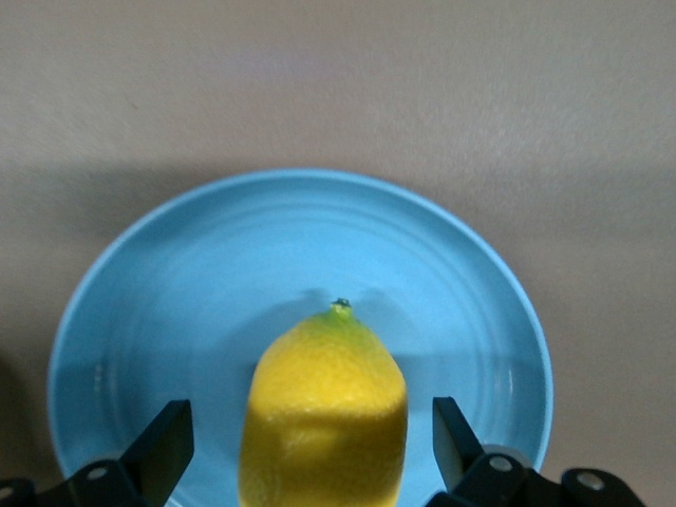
How far do I need to slide sideways to line up with the glossy oval lemon located at (325, 412)? In centimeters, please.
Right 0.6cm.
